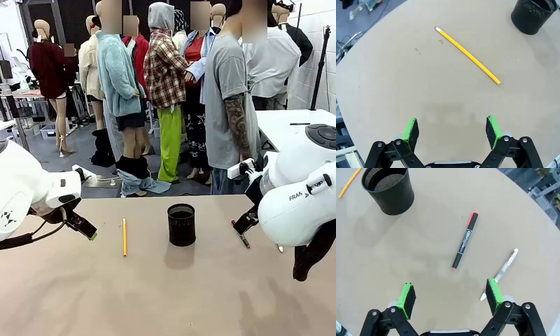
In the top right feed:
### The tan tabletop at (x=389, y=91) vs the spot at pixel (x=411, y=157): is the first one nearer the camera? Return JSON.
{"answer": false}

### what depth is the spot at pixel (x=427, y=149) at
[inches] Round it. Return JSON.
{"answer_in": 9}

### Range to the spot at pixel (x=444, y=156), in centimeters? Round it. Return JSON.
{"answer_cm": 23}

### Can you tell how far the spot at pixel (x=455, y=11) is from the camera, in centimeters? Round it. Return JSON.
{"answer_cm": 27}

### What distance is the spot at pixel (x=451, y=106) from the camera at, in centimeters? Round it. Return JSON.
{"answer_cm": 24}

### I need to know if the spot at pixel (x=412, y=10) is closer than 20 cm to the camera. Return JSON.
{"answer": false}

